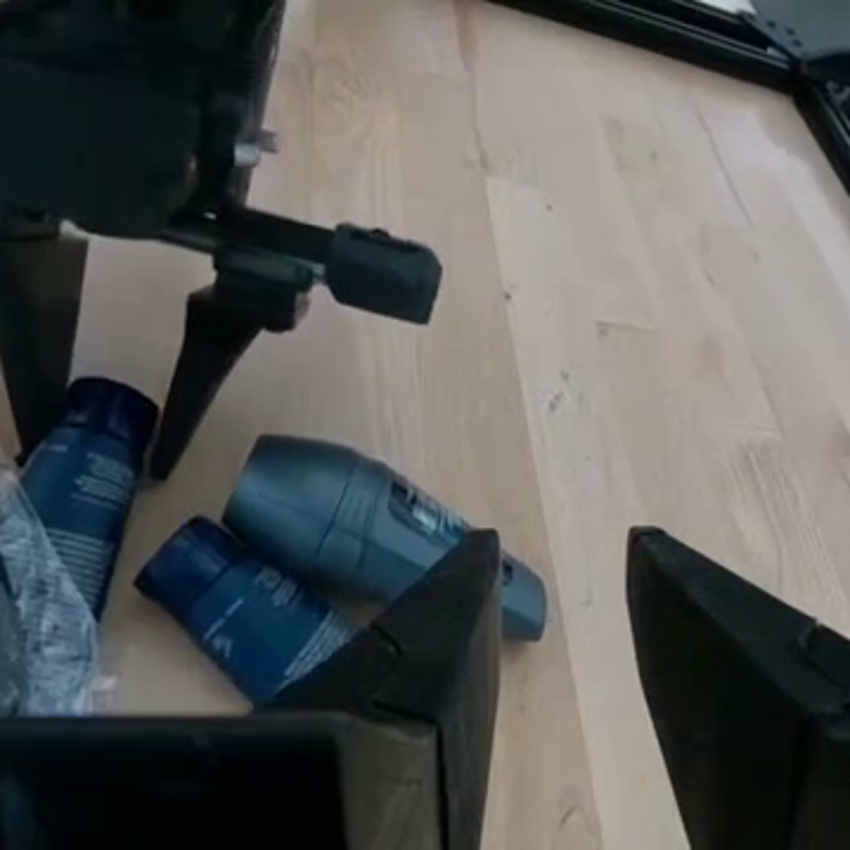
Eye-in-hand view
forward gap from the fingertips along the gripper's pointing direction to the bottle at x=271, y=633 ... 9 centimetres
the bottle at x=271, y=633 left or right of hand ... left
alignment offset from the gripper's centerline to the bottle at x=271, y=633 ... left: 7 centimetres / down: 8 centimetres
